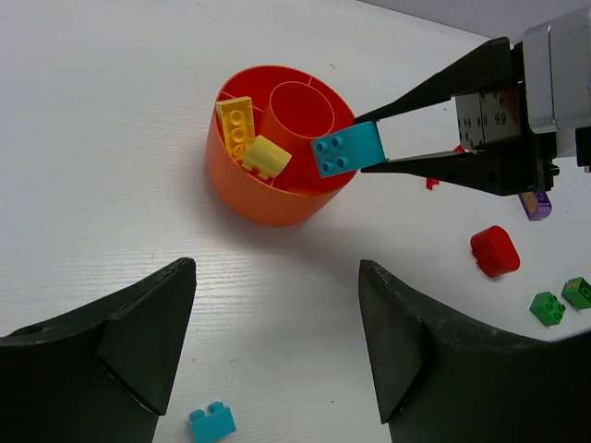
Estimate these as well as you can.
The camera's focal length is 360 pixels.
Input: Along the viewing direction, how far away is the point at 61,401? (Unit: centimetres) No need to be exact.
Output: 7
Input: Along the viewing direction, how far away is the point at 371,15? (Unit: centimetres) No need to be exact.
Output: 62
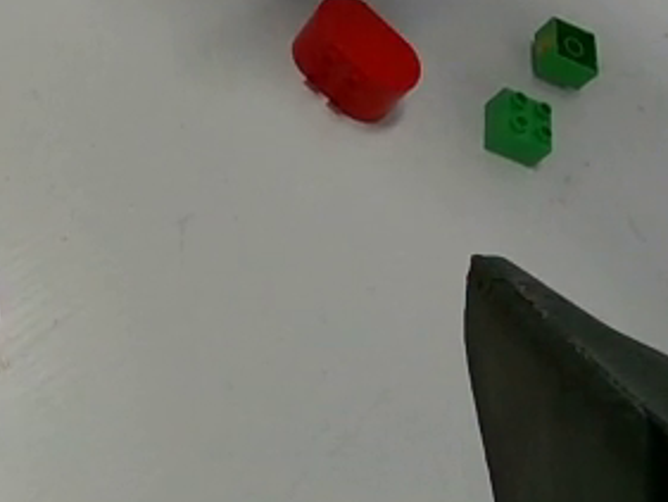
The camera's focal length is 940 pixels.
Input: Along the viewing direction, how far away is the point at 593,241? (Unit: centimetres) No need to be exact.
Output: 53
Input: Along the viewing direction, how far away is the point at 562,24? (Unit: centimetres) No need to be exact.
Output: 56
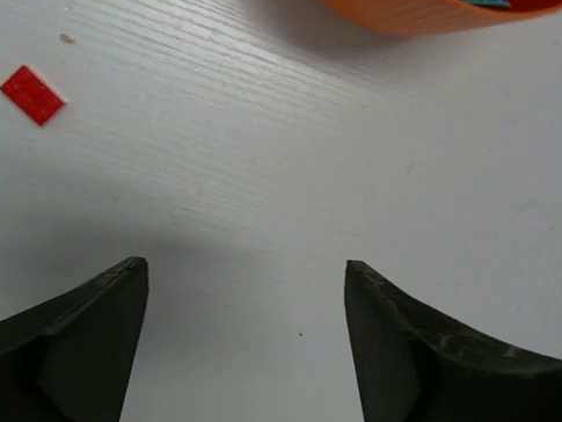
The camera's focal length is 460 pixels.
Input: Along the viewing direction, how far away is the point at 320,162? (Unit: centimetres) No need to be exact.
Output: 26
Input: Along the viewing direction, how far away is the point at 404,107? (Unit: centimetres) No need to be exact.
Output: 27
